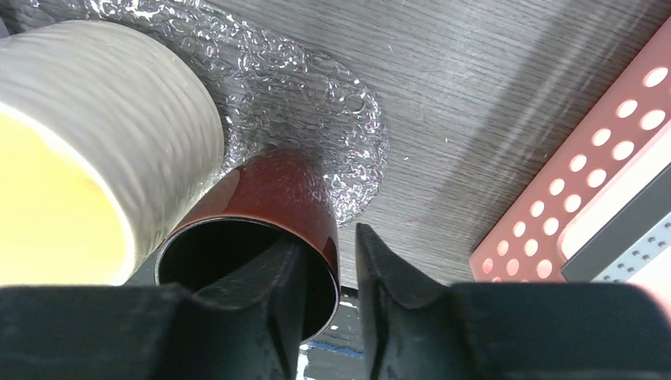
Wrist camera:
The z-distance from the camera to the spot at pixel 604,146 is 152 mm.
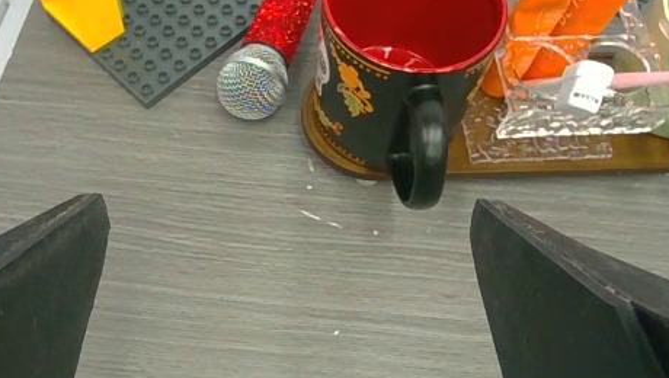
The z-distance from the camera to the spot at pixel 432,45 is 431 mm.
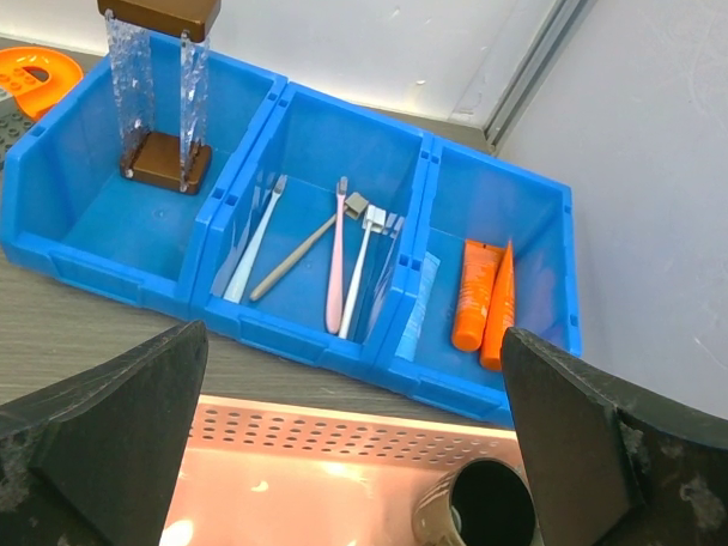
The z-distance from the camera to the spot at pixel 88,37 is 620 mm.
